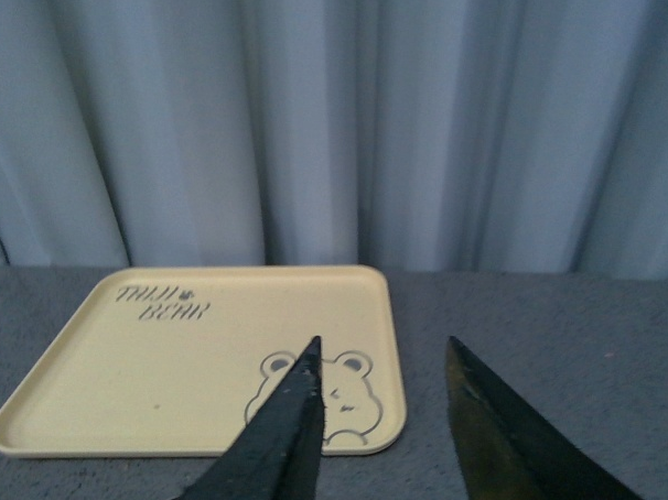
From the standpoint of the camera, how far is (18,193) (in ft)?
1.52

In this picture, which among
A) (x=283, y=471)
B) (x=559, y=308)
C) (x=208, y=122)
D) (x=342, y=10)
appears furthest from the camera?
(x=559, y=308)

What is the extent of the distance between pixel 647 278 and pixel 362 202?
34.6cm

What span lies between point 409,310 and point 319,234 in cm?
13.2

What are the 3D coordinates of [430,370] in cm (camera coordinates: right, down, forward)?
(8.5, 10.7, 38.6)

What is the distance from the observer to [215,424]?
0.34 meters

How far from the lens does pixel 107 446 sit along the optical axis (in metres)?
0.32

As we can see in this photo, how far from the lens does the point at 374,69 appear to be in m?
0.44

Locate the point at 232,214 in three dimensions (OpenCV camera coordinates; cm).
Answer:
(-11.2, -3.9, 48.4)

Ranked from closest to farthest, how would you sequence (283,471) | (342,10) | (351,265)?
(283,471)
(342,10)
(351,265)

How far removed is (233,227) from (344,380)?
219mm

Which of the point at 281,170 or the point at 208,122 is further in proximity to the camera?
the point at 281,170

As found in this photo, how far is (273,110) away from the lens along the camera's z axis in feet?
1.47

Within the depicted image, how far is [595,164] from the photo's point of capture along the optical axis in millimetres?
442

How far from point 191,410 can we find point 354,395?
0.433 feet

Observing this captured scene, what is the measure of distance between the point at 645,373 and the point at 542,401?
0.10m

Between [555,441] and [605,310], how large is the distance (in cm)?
46.2

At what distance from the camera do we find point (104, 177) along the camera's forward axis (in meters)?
0.49

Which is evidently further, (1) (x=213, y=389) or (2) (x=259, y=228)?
(2) (x=259, y=228)

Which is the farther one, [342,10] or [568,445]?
[342,10]

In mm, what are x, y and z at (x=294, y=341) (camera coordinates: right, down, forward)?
(-37, 87, 418)

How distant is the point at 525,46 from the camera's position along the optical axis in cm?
42.1

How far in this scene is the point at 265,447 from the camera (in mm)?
67
